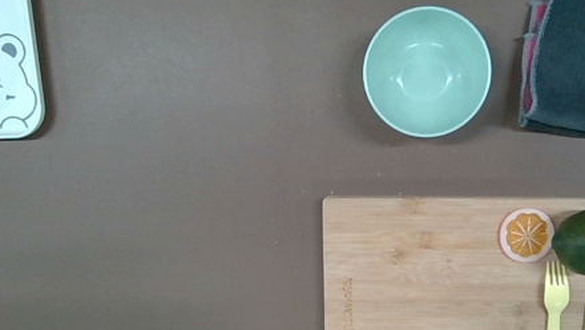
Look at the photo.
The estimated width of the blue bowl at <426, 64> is 12.2 centimeters.
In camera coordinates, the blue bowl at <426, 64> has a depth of 52.7 centimeters.
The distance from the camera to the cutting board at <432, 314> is 56.5 centimeters.
